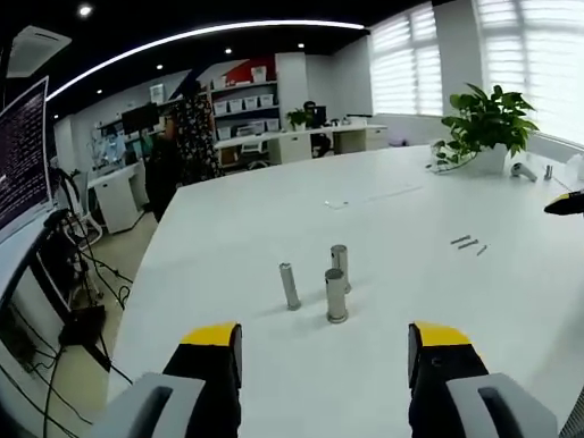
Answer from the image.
How big is the depth gap between pixel x=315, y=247 and pixel x=139, y=344, in inches? A rough figure will do. Leave out the unit.
Answer:
7
Give me the difference in range between pixel x=450, y=51 and pixel x=498, y=134, the first being farther. I need it in inches. A rough figure will do. Leave out the unit.
Answer:
53
From the camera, how far is pixel x=142, y=143, in inches? A rough figure will do. Leave out the unit.
Answer:
125
Looking at this photo, what's the depth of pixel x=265, y=193, in inches? A rough figure will do. Leave out the unit.
Answer:
29
Depth of pixel x=469, y=153 from the viewer, in inches? A rough figure will do. Leave out the unit.
Answer:
27
